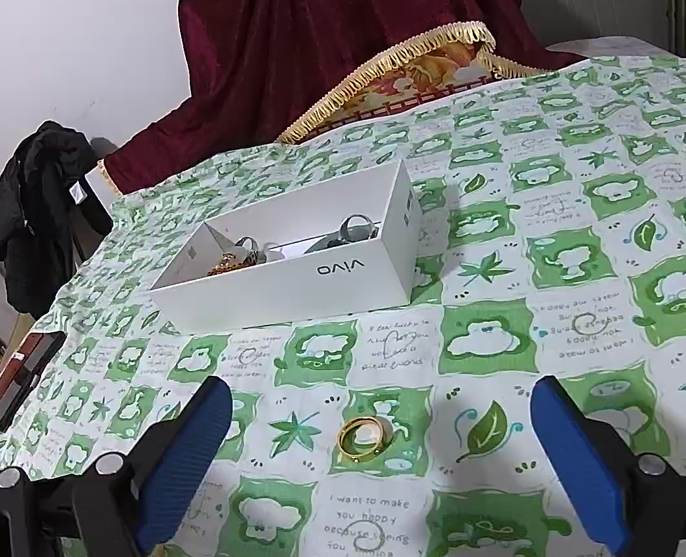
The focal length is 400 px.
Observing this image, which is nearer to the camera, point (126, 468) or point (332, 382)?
point (126, 468)

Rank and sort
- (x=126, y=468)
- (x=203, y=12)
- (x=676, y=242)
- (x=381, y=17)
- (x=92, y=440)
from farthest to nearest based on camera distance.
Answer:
(x=203, y=12) > (x=381, y=17) > (x=92, y=440) > (x=676, y=242) > (x=126, y=468)

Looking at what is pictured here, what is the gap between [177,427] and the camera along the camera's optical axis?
8.5cm

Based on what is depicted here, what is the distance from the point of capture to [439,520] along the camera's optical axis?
0.395ft

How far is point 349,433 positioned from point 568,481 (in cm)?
10.9

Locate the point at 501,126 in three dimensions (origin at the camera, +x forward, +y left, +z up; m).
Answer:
(0.335, -0.146, 0.144)

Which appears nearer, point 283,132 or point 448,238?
point 448,238

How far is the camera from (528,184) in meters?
0.251

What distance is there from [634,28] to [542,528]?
34.95 inches

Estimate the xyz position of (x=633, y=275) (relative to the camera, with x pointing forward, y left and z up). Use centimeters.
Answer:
(15.7, -14.0, 0.1)

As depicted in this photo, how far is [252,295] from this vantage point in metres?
0.241

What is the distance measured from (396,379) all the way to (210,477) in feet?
0.352

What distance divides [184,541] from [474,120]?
0.420m

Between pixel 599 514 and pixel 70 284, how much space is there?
2.310 feet

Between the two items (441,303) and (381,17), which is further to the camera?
(381,17)

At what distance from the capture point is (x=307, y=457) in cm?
16.7

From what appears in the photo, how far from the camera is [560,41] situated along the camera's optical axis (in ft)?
1.983

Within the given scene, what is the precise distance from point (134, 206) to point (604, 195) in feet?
2.406

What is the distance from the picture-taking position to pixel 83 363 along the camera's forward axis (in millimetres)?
326

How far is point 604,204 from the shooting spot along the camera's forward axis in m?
0.202

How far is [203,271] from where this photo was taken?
1.072ft

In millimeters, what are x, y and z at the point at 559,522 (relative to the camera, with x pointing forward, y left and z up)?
(100, -69, -82)

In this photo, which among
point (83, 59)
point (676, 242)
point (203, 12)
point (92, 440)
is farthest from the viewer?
point (83, 59)
